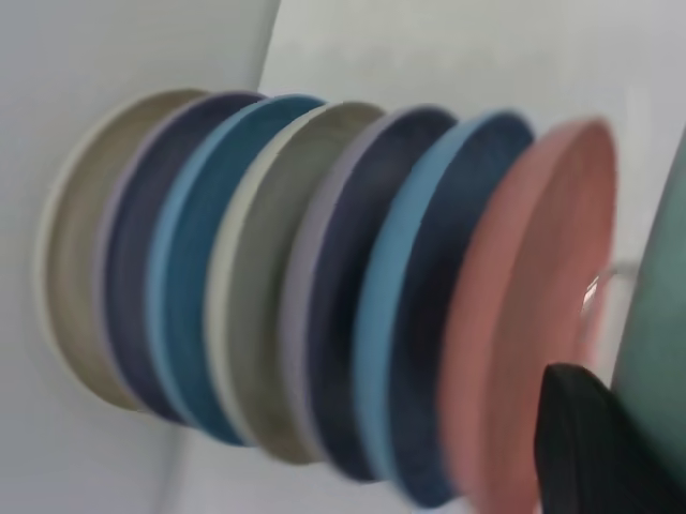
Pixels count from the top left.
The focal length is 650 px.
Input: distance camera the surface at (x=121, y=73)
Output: 46.2 cm.
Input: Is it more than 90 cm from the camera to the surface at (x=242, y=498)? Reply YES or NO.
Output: NO.
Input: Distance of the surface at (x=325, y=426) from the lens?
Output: 28.2 cm.
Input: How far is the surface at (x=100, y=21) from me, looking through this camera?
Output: 44.2 cm.
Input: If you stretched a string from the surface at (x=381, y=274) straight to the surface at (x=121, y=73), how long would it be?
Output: 30.2 cm.
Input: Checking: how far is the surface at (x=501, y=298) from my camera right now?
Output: 23.7 cm.
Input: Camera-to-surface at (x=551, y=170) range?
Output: 25.4 cm.
